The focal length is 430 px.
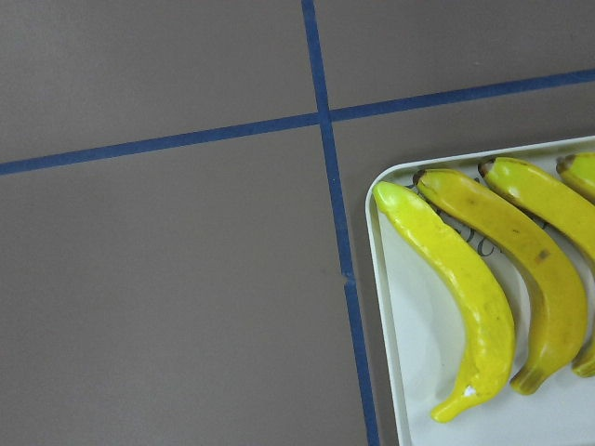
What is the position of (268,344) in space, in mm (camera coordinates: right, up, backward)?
(-25, -100, -366)

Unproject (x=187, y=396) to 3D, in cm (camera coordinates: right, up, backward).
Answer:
(-9.5, -14.6, -37.0)

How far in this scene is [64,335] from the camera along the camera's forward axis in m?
0.37

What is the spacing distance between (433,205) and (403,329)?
0.11 m

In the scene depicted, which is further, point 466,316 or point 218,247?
point 218,247

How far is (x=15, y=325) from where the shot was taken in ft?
1.23

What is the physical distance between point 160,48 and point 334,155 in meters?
0.17

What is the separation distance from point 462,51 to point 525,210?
0.14m

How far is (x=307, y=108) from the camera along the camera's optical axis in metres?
0.36

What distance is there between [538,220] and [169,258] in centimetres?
30.1

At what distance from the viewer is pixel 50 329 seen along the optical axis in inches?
14.66

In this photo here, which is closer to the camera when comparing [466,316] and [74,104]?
[466,316]

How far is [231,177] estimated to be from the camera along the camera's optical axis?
1.185 ft

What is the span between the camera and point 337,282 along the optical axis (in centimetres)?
36.2

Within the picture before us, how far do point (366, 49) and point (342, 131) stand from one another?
6.9cm

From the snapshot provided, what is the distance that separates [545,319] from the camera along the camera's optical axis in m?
0.33

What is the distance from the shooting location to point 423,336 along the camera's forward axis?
1.185 feet

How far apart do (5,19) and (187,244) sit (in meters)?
0.25

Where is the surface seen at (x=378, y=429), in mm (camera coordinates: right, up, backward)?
(68, -173, -366)

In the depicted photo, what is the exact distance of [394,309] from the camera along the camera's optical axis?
360 mm

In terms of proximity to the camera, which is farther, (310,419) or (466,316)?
(310,419)
